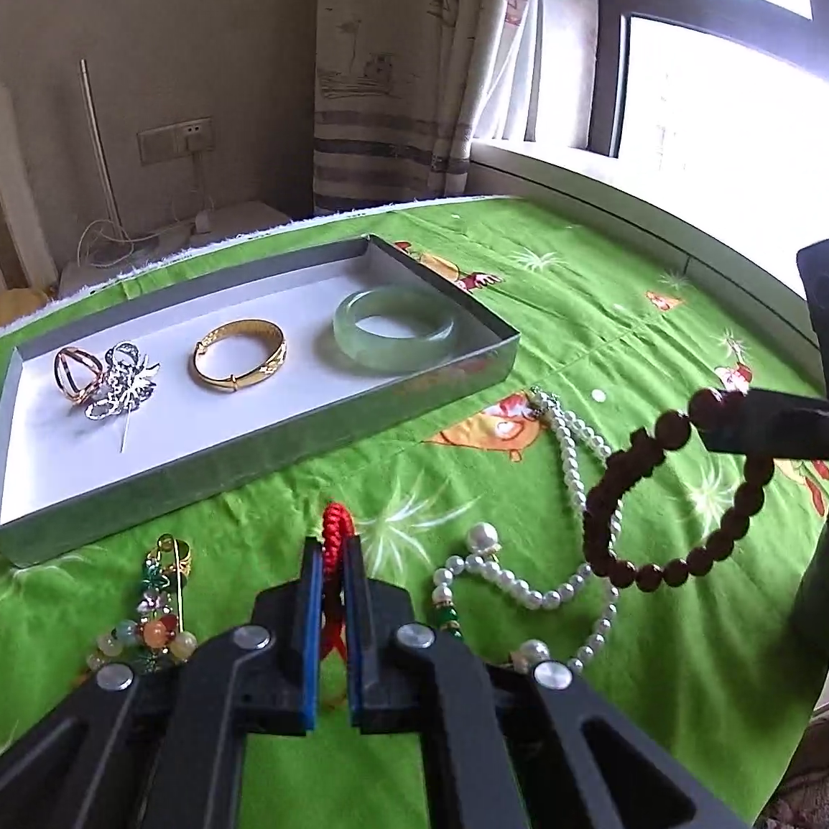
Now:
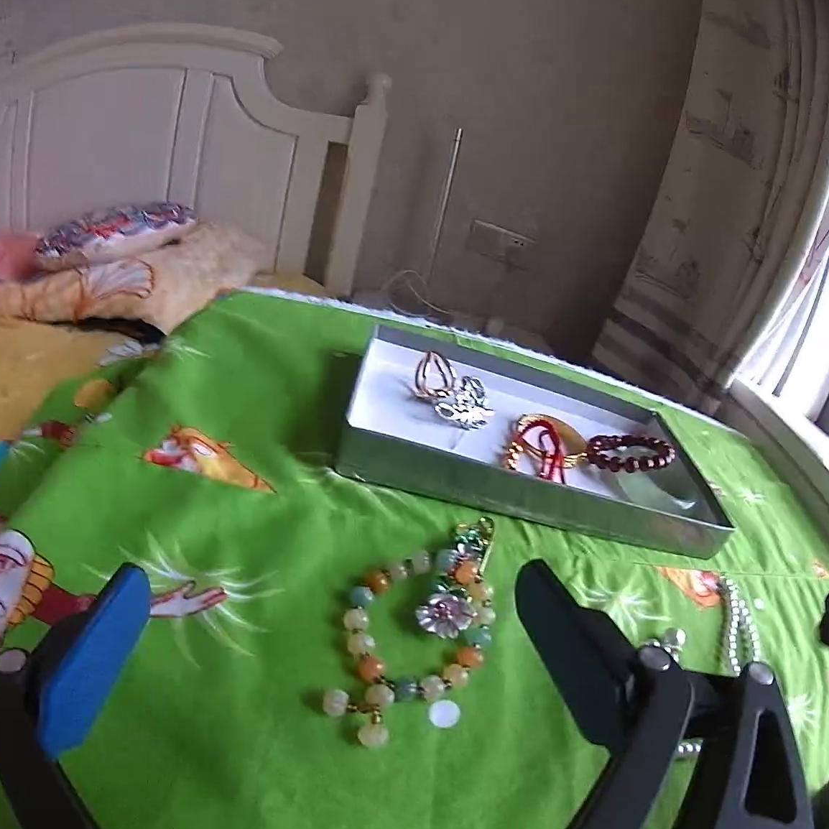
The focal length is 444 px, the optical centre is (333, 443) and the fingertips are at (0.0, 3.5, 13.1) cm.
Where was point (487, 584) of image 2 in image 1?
[185, 632]
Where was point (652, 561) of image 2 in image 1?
[422, 434]
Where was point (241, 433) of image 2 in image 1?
out of view
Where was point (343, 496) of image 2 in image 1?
[34, 594]
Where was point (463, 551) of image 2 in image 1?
[151, 599]
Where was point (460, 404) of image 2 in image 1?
[115, 386]
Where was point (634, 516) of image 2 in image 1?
[375, 397]
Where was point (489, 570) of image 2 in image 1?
[196, 595]
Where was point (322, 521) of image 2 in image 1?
[26, 637]
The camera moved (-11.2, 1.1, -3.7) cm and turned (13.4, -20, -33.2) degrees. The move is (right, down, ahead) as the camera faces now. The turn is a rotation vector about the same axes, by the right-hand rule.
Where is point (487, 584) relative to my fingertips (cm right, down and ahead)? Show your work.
Match in image 1: (185, 632)
Lens distortion: too large to triangulate
Depth ≈ 18.0 cm
Right of the camera ≈ 6.8 cm
Down from the camera ≈ 6.2 cm
Offset = (right, down, depth) − fingertips = (6.8, 6.2, 18.0) − (0.0, 3.5, 13.1) = (6.8, 2.7, 4.9) cm
Between the fingers? no
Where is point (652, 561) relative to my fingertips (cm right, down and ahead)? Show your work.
Match in image 1: (422, 434)
Lens distortion: too large to triangulate
Depth ≈ 22.5 cm
Right of the camera ≈ 20.7 cm
Down from the camera ≈ 7.7 cm
Offset = (right, down, depth) − fingertips = (20.7, 7.7, 22.5) − (0.0, 3.5, 13.1) = (20.7, 4.2, 9.4) cm
Between the fingers? no
